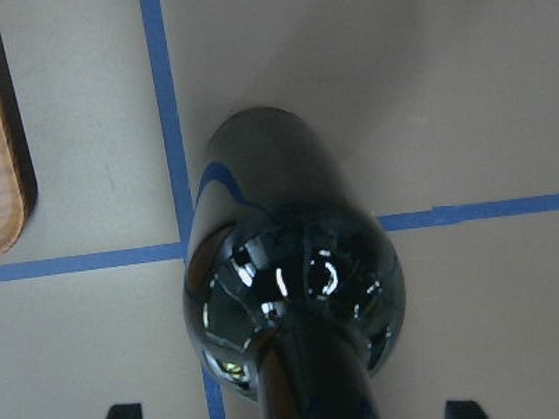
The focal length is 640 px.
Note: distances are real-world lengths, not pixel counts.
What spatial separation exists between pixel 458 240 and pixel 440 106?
0.262ft

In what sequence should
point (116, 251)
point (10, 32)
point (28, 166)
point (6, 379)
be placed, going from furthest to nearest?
1. point (6, 379)
2. point (116, 251)
3. point (28, 166)
4. point (10, 32)

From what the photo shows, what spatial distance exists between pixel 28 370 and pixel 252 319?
0.257m

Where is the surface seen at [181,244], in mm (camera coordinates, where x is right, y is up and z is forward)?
(-56, -20, 363)

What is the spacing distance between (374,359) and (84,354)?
0.244 meters

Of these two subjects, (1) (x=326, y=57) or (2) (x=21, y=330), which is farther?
(2) (x=21, y=330)

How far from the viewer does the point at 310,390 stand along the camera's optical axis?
0.148 metres

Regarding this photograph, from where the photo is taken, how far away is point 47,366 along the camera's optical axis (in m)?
0.386

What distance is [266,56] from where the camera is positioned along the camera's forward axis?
0.330m

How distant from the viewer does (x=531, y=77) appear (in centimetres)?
34.6

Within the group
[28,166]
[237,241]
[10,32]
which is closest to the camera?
[237,241]

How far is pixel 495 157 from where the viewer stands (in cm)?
36.1

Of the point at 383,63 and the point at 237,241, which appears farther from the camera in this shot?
the point at 383,63

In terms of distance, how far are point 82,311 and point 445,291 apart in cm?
21.4

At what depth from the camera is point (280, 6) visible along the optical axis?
32.2 cm

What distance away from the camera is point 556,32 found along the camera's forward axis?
0.339 meters

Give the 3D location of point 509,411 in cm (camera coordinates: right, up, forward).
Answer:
(14.7, -12.9, 42.5)

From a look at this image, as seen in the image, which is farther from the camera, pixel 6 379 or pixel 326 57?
pixel 6 379

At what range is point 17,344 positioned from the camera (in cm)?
37.8

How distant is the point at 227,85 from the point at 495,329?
0.220m

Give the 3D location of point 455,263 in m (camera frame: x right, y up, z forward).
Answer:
(0.102, -0.032, 0.383)

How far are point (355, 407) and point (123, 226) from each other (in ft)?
0.785

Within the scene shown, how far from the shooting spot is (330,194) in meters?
0.213
